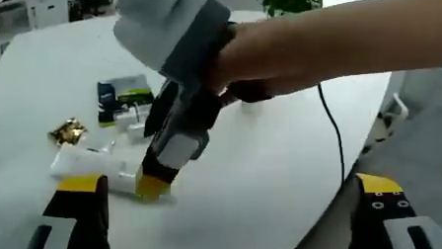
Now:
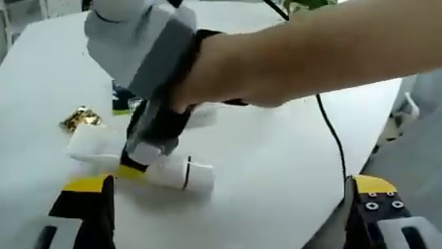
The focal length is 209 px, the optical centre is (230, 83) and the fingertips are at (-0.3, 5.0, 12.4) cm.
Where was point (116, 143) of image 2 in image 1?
[103, 155]
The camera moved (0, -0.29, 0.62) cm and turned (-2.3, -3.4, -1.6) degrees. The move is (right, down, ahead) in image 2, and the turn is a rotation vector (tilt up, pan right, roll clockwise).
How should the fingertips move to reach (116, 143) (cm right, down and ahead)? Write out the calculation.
Same point in image 1: (103, 155)
Lens distortion: too large to triangulate
Depth ~ 22.5 cm
Right of the camera ~ -14.1 cm
Down from the camera ~ 7.5 cm
From the fingertips = (right, down, depth) - fingertips = (-14.1, 7.5, 22.5) - (-0.3, 5.0, 12.4) = (-13.8, 2.5, 10.1) cm
Between the fingers? no
